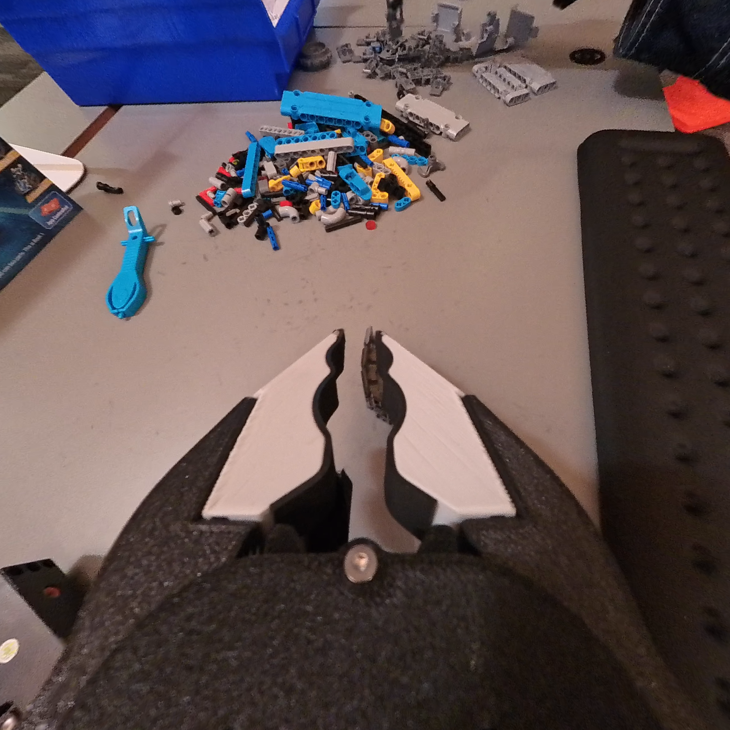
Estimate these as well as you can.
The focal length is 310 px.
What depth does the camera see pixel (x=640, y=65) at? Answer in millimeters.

311 mm

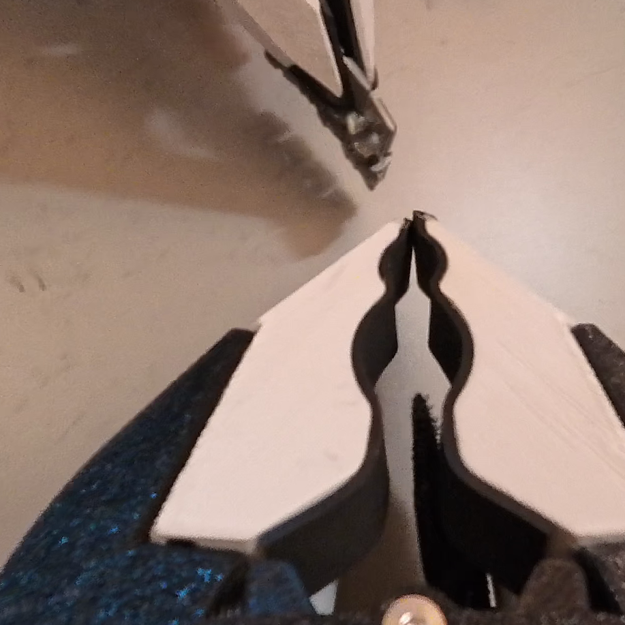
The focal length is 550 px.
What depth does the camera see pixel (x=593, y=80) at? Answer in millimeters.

199 mm

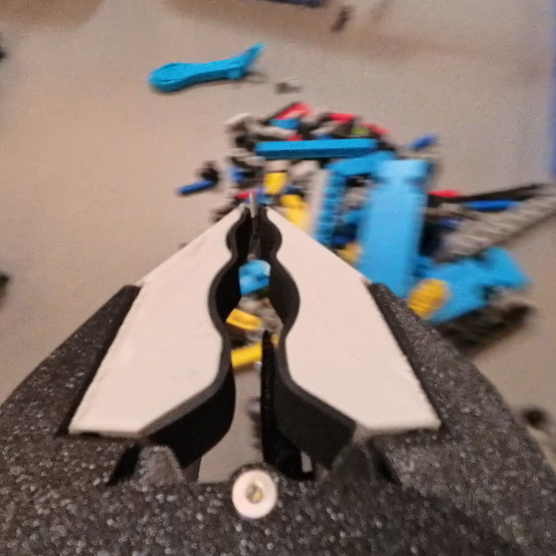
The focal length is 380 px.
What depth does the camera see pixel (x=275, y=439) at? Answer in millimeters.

180 mm

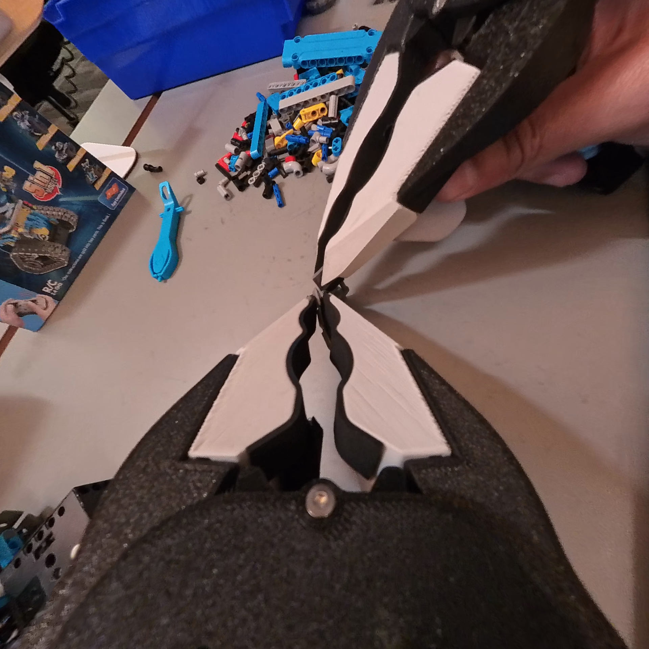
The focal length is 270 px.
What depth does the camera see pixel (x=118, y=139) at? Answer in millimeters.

374 mm

